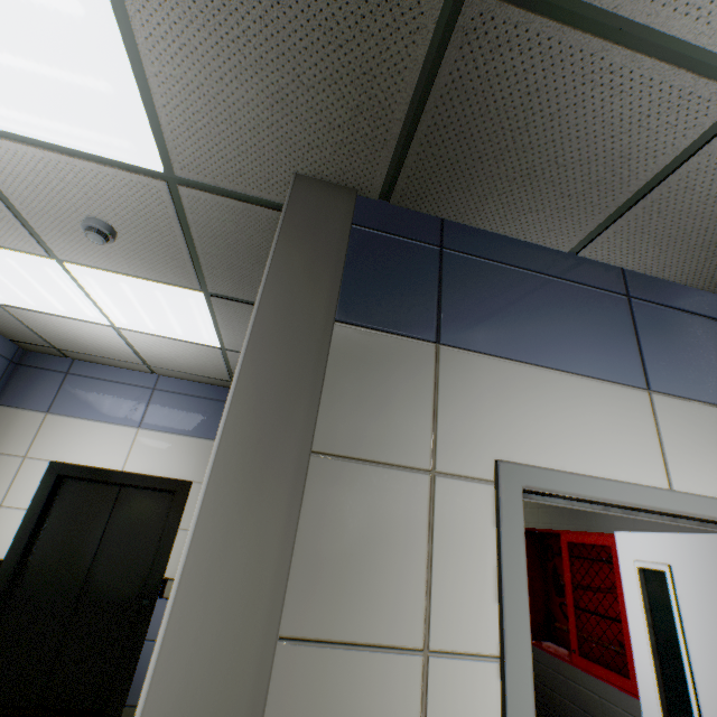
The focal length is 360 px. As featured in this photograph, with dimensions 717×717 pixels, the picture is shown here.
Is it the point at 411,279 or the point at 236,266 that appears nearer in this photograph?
the point at 411,279

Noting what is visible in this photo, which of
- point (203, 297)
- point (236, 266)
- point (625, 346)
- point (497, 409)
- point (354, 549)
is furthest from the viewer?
point (203, 297)

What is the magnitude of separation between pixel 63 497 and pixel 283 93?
15.4 feet

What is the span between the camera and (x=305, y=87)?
4.19 ft

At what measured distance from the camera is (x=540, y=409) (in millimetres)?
1431

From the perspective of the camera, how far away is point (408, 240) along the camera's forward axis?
163cm

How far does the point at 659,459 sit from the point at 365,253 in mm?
1476

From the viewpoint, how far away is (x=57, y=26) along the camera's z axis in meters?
1.20

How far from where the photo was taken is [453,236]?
5.56ft

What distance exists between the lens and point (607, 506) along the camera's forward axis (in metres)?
1.44

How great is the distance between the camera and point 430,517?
46.4 inches

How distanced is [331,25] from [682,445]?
206 centimetres

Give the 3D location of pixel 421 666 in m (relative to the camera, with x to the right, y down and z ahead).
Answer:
(0.18, 0.87, 1.02)

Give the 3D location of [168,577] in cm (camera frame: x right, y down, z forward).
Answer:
(-199, 229, 375)

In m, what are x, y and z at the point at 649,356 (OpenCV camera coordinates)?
(1.35, -0.01, 1.67)

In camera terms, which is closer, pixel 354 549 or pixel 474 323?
pixel 354 549

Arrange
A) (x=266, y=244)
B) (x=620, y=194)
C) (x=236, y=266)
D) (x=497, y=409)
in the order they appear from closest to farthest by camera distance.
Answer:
(x=497, y=409) → (x=620, y=194) → (x=266, y=244) → (x=236, y=266)

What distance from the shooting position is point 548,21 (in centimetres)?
104

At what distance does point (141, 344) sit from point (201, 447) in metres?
1.42

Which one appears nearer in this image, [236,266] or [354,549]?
[354,549]

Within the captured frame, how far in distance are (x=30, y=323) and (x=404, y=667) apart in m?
4.39

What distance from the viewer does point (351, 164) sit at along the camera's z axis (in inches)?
60.1

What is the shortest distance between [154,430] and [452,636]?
13.9ft
